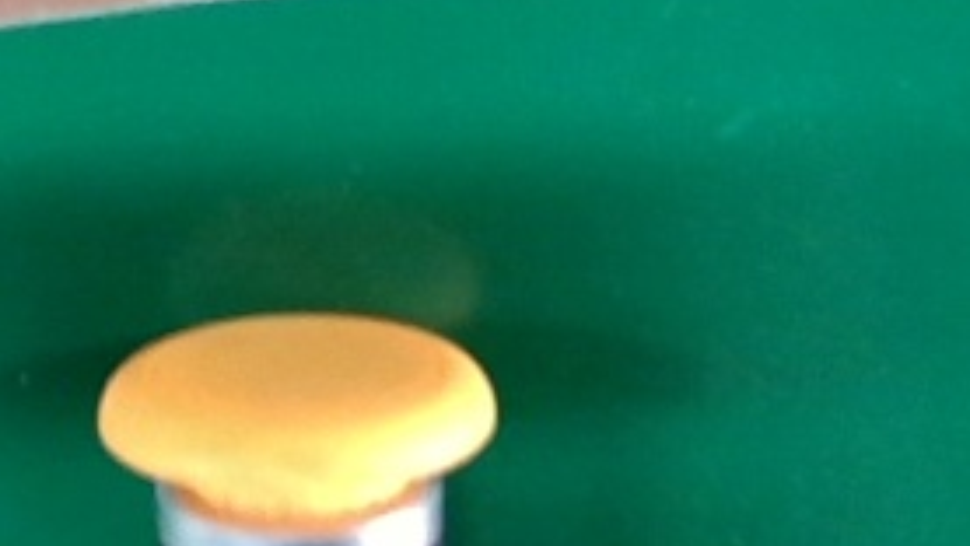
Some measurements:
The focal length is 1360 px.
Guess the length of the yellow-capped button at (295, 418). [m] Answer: 0.040m
